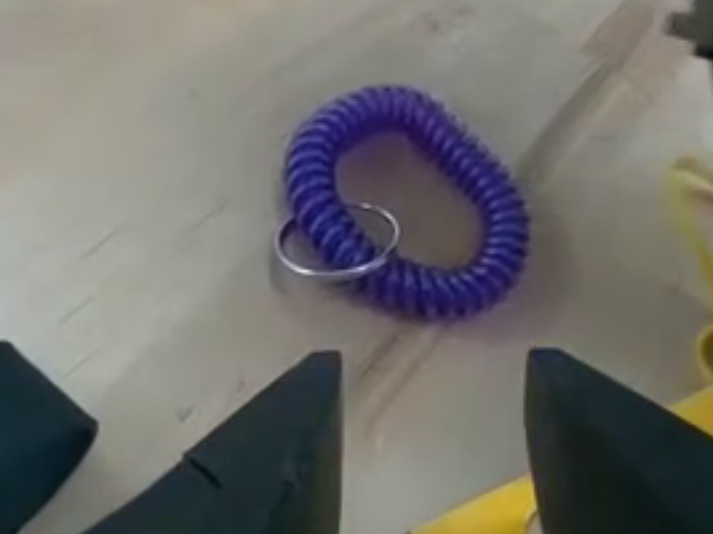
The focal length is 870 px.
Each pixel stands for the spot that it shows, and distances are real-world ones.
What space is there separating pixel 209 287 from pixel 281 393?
76 millimetres

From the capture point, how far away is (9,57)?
17.9 centimetres

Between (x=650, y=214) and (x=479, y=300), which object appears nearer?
(x=479, y=300)

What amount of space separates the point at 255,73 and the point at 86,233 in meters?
0.054

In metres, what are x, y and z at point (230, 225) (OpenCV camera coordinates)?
(-0.025, -0.008, 0.171)

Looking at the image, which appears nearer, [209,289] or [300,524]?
[300,524]

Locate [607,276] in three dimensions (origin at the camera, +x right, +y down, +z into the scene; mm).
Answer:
(54, 2, 185)

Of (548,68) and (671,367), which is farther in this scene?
(548,68)

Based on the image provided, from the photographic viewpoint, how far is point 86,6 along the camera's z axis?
7.51 inches

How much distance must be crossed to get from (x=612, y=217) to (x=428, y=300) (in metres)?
0.054

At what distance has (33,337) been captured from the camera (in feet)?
0.498

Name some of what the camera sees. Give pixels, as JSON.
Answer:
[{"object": "purple ring", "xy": [404, 241]}]

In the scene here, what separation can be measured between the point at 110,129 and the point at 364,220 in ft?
0.181

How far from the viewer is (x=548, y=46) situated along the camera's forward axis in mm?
216

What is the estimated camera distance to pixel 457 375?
0.166 m

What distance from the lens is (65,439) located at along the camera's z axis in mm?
131

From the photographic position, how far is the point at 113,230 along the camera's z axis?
165mm

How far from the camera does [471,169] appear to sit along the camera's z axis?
184 mm
